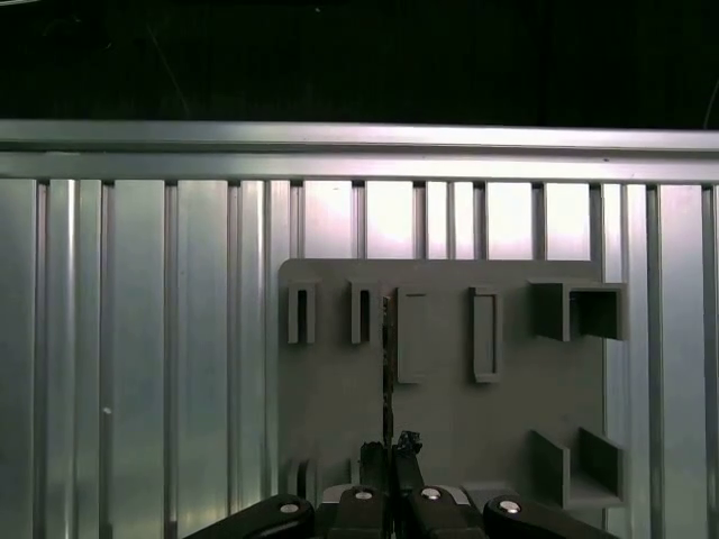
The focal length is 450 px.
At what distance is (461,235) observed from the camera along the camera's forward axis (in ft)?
0.946

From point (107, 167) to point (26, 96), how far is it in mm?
1042

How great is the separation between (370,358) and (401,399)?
32 mm

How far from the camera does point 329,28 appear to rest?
1.081 metres

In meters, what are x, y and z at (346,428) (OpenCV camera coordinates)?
(-0.007, 0.095, 0.276)

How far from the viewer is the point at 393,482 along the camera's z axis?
0.133 meters

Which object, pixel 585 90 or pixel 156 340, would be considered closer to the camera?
pixel 156 340

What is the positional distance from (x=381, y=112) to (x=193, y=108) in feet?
1.479

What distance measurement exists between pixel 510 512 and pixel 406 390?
0.575ft

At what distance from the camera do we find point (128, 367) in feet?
0.901

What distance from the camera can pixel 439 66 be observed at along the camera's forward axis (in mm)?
1092

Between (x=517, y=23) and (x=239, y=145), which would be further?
(x=517, y=23)

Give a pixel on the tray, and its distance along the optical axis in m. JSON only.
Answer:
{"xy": [448, 416], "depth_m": 0.279}

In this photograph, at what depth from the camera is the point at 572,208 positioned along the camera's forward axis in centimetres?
29.3

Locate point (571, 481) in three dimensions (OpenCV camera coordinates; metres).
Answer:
(0.128, 0.124, 0.265)

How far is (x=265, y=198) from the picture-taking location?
0.934 ft

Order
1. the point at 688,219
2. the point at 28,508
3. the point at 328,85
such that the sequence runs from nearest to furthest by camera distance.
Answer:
the point at 28,508 < the point at 688,219 < the point at 328,85

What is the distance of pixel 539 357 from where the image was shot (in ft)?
0.929
